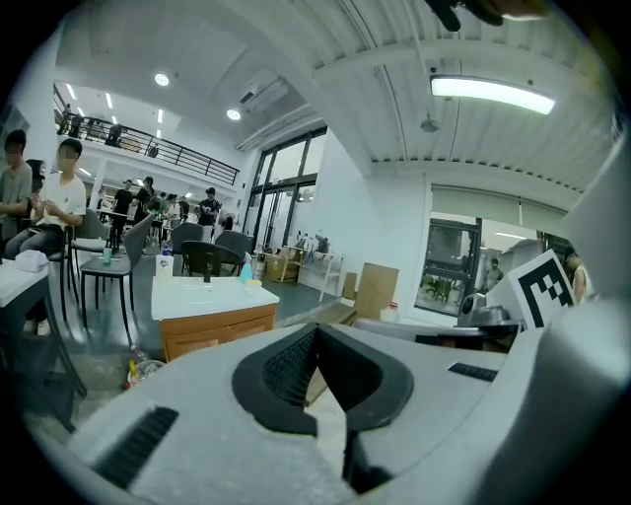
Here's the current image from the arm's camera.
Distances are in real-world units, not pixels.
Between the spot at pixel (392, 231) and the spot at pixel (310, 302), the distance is 1.789m.
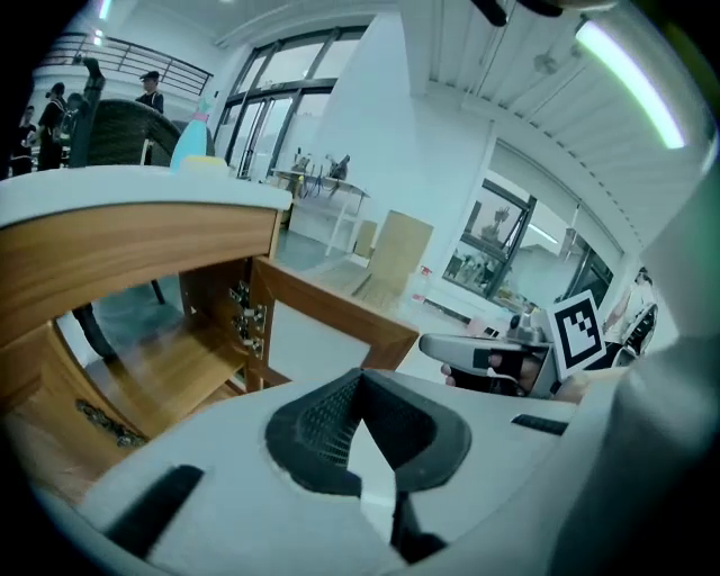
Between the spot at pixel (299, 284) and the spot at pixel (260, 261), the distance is 0.076m.
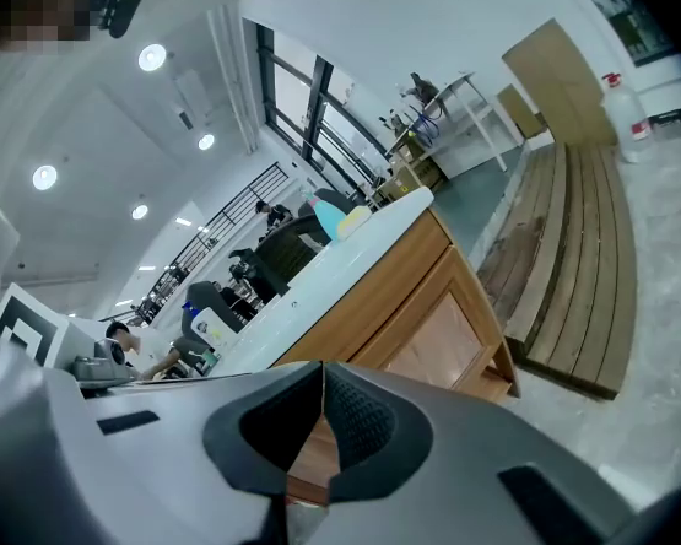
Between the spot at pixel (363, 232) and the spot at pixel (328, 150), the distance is 4.643m.
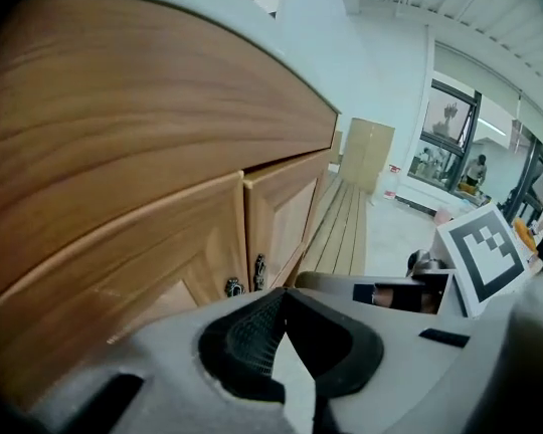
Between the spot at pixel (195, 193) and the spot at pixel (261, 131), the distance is 0.058m.
